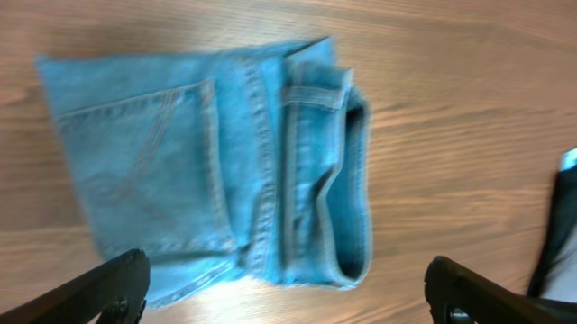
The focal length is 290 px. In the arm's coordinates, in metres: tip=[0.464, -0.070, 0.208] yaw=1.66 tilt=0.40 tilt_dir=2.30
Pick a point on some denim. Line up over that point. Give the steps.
Denim: at (213, 139)
Going straight down, the gripper lands at: (229, 167)
Error right in the image ≈ -0.010 m
Error up in the image ≈ 0.022 m
Image right, in the arm's axes = (cos(yaw), sin(yaw)) = (cos(1.66), sin(1.66)) = (-0.089, 0.996)
Image up, in the arm's axes = (-sin(yaw), cos(yaw)) = (-0.996, -0.089)
Move = error right * image right + error up * image up = -0.010 * (-0.089, 0.996) + 0.022 * (-0.996, -0.089) = (-0.021, -0.012) m
New position = tip + move = (0.464, -0.070) + (-0.021, -0.012) = (0.443, -0.082) m
Length of the move = sqrt((-0.021)^2 + (-0.012)^2) = 0.024 m
Already lined up (within 0.02 m)? 0.024 >= 0.02, so no
